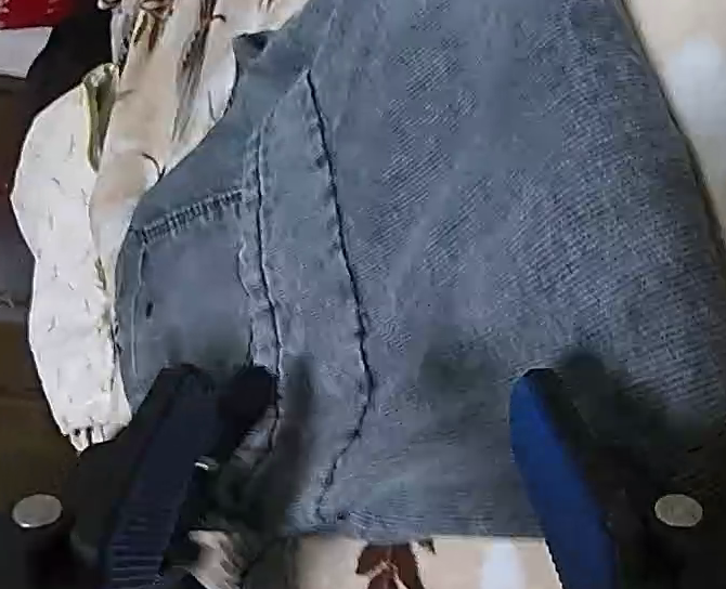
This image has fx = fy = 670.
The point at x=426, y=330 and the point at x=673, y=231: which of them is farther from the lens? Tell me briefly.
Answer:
The farther one is the point at x=426, y=330.
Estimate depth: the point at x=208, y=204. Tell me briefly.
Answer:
34.4 cm.
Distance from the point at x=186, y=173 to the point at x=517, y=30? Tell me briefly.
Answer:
My estimate is 24.8 cm.
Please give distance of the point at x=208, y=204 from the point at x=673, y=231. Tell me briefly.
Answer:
That's roughly 27.0 cm.
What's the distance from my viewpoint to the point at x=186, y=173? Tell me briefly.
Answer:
Somewhere near 35.7 cm.
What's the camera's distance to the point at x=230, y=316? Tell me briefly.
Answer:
Depth: 31.8 cm.
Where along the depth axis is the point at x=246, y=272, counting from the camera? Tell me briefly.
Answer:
Roughly 28.6 cm.
